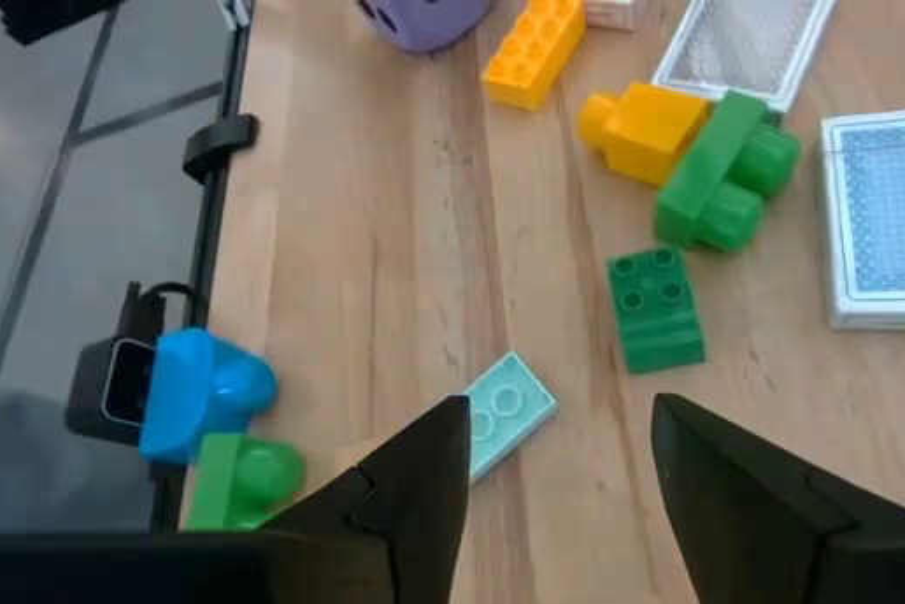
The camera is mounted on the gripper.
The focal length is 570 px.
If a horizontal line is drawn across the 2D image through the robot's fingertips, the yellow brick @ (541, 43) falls above it.
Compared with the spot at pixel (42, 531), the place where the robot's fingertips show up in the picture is higher.
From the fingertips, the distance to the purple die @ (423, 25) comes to 307 millimeters.
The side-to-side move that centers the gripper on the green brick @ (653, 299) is 50 millimeters to the right.
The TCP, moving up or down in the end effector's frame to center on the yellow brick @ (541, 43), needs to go 88 millimeters up.
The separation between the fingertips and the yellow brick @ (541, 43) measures 262 millimeters.
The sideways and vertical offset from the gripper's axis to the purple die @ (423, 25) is 60 millimeters to the left and 102 millimeters up.
